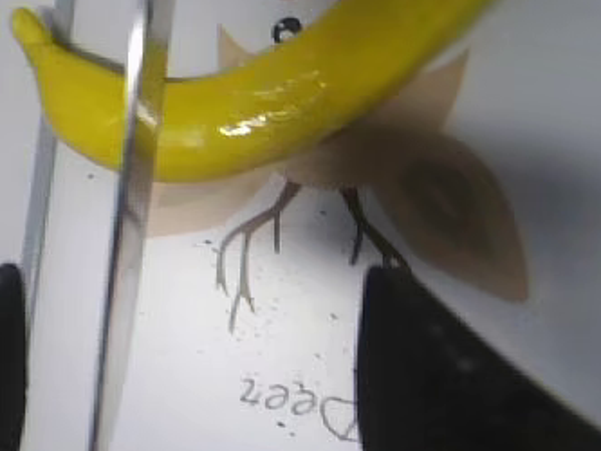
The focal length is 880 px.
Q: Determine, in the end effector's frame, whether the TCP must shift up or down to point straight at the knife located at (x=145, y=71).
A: Down.
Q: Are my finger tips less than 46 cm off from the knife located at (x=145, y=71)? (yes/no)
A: Yes.
